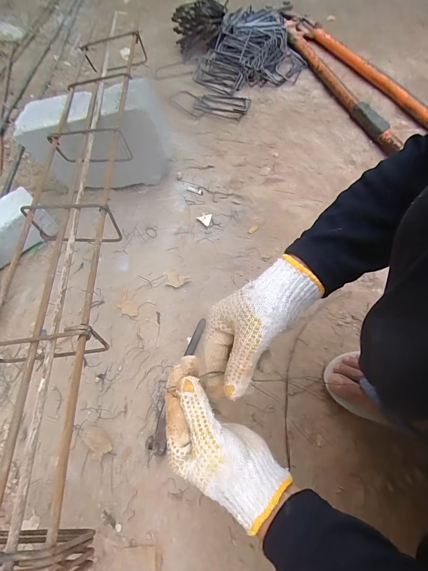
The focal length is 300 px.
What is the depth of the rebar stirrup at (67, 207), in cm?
46.2
